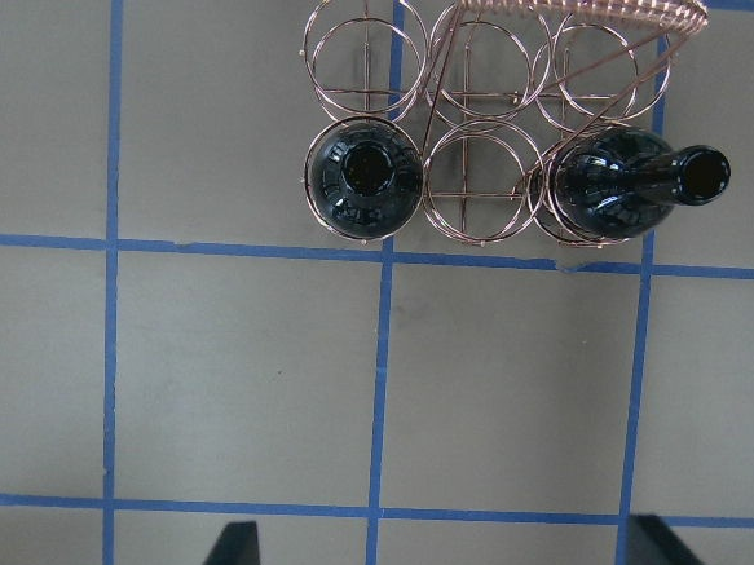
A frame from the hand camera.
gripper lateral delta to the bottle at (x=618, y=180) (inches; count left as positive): -4.8
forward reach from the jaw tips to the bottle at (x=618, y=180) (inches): 8.1
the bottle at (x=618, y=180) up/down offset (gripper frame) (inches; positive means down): -4.6
